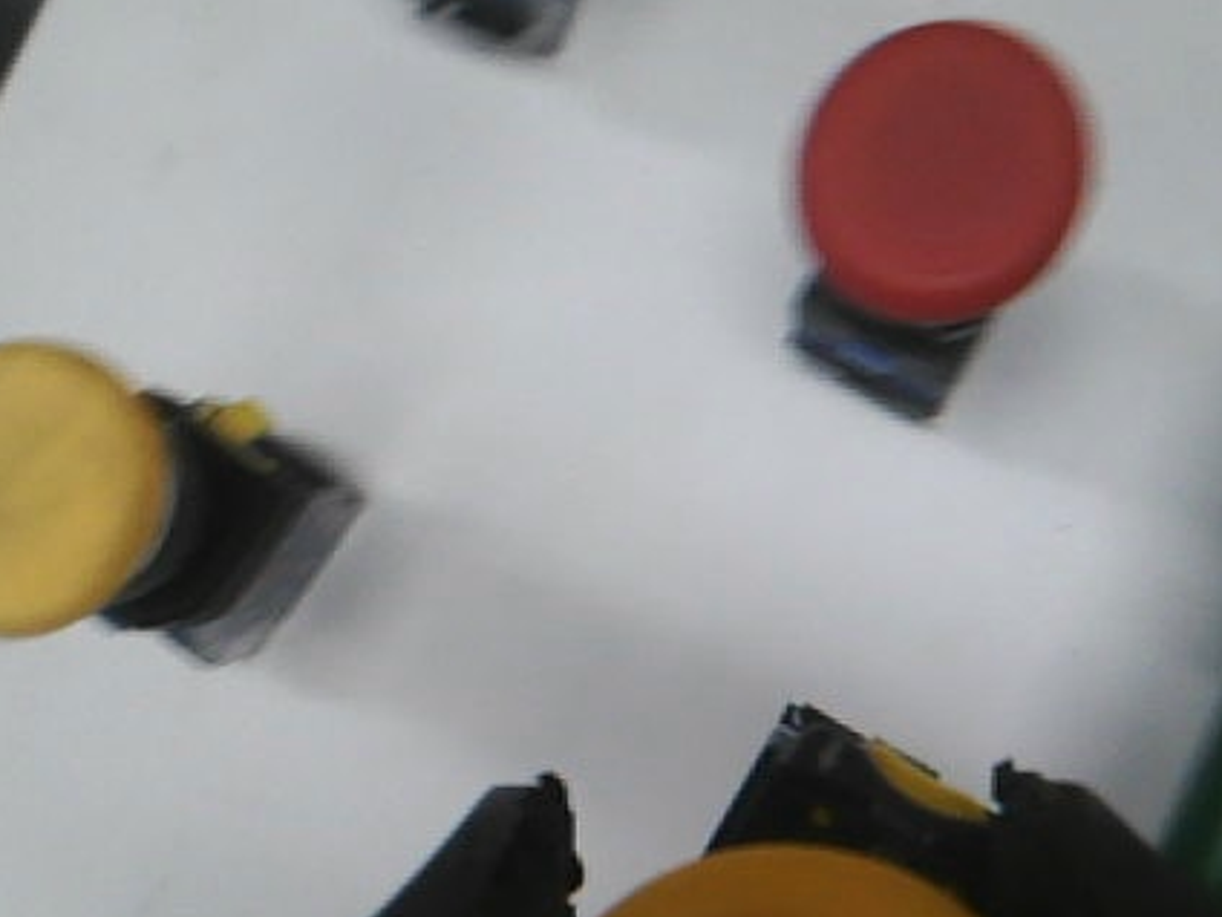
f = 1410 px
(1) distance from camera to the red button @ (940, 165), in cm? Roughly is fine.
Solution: 18 cm
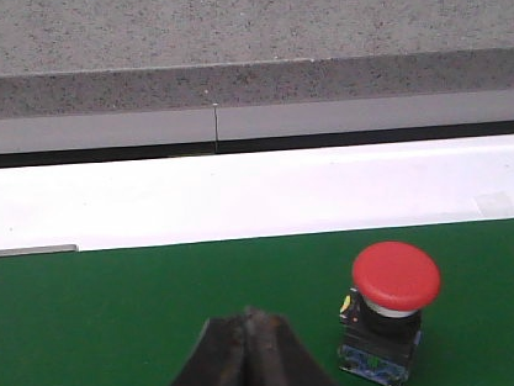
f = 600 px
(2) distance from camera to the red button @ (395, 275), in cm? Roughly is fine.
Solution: 27 cm
